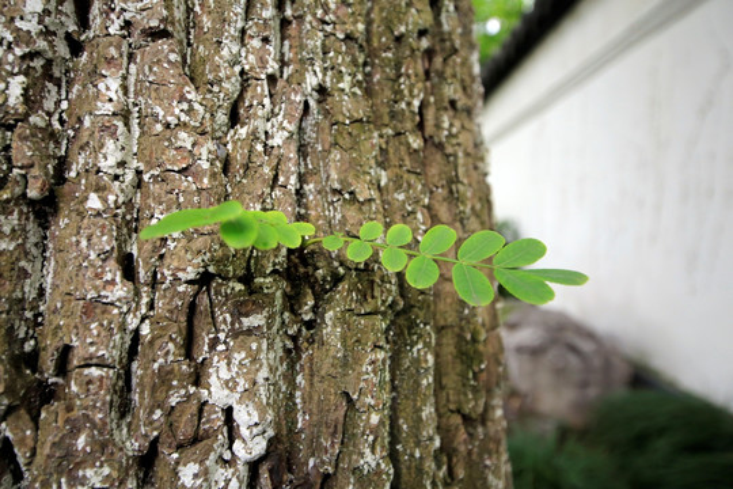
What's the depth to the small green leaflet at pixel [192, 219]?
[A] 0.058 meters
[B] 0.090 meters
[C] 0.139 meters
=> [C] 0.139 meters
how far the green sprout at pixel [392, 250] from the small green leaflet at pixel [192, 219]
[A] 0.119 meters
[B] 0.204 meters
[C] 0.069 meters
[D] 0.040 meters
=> [C] 0.069 meters
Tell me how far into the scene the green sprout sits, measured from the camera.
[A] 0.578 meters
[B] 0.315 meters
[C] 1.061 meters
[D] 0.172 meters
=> [D] 0.172 meters
